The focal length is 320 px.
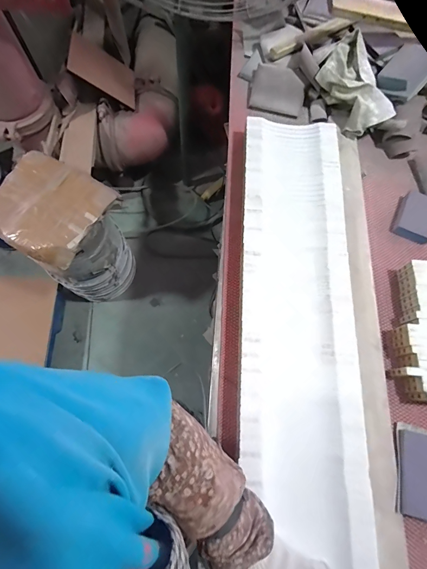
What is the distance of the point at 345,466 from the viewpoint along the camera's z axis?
0.47 m

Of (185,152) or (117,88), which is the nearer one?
(117,88)

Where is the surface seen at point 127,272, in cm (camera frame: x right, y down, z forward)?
(-33.5, -4.5, 123.8)

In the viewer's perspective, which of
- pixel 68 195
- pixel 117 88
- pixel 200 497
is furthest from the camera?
pixel 117 88

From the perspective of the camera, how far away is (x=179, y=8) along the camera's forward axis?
752 millimetres

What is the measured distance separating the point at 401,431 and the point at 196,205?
110.1 cm

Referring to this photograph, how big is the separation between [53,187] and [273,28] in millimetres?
699

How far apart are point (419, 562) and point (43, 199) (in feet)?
3.59

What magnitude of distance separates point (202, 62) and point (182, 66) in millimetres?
607

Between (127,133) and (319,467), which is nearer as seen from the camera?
(319,467)

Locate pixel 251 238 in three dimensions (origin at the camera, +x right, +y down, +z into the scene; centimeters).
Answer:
(7.0, -8.6, 59.0)

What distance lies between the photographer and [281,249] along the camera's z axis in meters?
0.59

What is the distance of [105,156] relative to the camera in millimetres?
1194

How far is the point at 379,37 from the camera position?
0.73 metres

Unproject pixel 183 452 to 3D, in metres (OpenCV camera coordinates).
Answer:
(-0.026, 0.144, 0.271)

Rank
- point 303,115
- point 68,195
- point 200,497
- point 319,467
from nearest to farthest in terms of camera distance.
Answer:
point 200,497
point 319,467
point 303,115
point 68,195

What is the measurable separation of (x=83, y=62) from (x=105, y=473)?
124.3 centimetres

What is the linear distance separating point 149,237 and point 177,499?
1.19m

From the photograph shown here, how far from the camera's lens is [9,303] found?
3.794 ft

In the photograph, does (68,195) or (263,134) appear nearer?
(263,134)

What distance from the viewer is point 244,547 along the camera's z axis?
14.55 inches

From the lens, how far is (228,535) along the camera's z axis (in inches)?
14.39

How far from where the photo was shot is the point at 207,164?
4.705 feet
